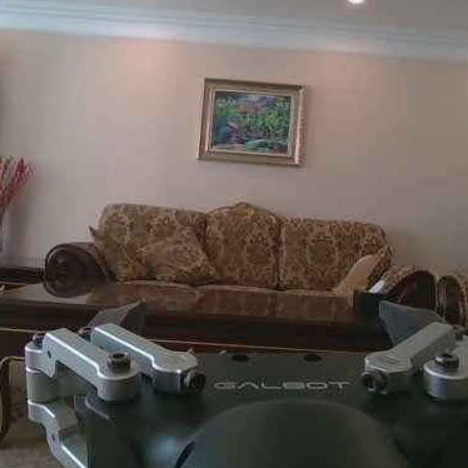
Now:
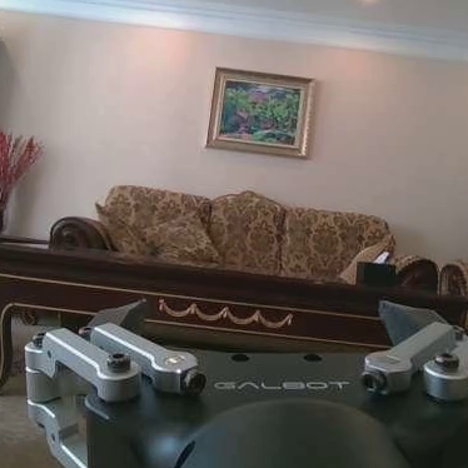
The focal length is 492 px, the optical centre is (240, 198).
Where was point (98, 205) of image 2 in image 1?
[92, 229]
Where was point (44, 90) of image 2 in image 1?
[32, 109]
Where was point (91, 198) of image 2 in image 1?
[85, 220]
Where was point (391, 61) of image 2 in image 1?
[381, 64]
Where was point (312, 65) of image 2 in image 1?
[301, 71]
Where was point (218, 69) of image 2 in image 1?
[206, 80]
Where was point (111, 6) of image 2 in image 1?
[96, 20]
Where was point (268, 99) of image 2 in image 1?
[259, 108]
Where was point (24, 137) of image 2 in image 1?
[14, 158]
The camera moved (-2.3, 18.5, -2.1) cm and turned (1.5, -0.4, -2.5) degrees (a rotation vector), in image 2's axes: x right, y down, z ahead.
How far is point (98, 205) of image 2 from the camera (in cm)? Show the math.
Match in image 1: (92, 229)
Lens distortion: small
Corrected for the turn = (92, 229) rotated by (-1.5, 0.4, 2.5) degrees = (94, 235)
Parallax in y = 235 - 205 = 30 px
Pixels from centre = 235 - 198 = 37 px
Depth = (focal length × move down - pixels from centre × move ahead) / parallax = (492 × 18.5 - 37 × (-2.1)) / 30 = (9102 - (-77.7)) / 30 = 9179.7 / 30 = 306.0 cm
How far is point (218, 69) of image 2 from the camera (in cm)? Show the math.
Match in image 1: (206, 80)
Lens distortion: small
Corrected for the turn = (206, 80) rotated by (-1.5, 0.4, 2.5) degrees = (215, 92)
Parallax in y = 92 - 69 = 23 px
Pixels from centre = 92 - 198 = -106 px
Depth = (focal length × move down - pixels from centre × move ahead) / parallax = (492 × 18.5 - (-106) × (-2.1)) / 23 = (9102 - 222.6) / 23 = 8879.4 / 23 = 386.1 cm
